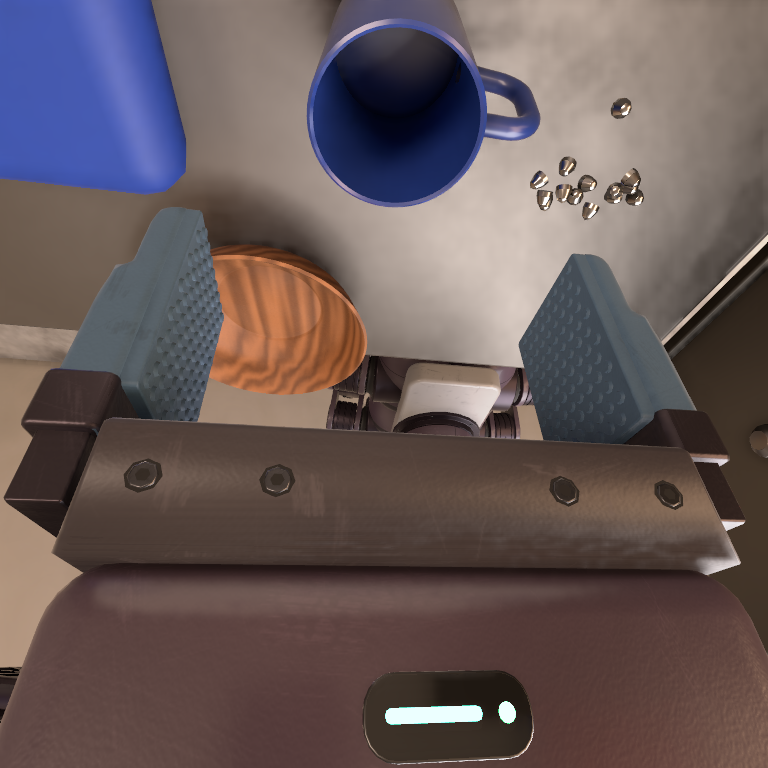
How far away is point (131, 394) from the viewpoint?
0.079 meters

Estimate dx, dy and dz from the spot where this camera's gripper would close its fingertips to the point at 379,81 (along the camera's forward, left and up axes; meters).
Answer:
(0.154, 0.004, 0.164)

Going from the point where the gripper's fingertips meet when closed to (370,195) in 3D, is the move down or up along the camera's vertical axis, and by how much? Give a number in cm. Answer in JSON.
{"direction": "up", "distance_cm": 8.0}

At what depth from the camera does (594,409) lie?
10.5 centimetres

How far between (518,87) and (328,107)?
0.359ft

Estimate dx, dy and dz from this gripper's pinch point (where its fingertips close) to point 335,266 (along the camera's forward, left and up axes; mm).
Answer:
(288, 46, 82)

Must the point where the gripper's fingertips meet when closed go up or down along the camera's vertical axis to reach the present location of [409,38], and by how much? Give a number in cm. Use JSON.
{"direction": "up", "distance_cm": 17.7}

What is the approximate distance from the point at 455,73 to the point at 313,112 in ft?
0.373

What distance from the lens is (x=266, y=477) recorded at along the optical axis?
0.205ft

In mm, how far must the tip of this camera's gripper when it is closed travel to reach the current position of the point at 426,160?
177

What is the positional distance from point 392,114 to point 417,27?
118 mm

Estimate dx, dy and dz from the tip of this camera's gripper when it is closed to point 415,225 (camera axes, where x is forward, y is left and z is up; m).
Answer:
(0.250, -0.026, 0.107)

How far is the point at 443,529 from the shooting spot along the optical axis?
0.204ft

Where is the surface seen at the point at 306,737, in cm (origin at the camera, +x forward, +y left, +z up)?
(4.6, 0.8, -3.7)

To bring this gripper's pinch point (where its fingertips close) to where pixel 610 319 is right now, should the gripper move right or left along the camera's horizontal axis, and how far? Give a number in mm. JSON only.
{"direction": "right", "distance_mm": 53}

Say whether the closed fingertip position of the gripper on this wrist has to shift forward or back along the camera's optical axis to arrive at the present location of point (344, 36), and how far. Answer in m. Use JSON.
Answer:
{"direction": "forward", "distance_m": 0.061}

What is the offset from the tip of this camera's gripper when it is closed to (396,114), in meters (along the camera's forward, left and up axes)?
(0.171, -0.008, 0.153)

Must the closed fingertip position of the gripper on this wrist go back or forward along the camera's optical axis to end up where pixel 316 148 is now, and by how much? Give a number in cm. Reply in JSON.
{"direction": "forward", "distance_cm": 10.0}

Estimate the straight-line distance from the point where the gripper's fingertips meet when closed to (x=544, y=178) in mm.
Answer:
207

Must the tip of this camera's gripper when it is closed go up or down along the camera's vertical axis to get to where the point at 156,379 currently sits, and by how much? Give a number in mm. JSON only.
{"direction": "down", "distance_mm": 27}
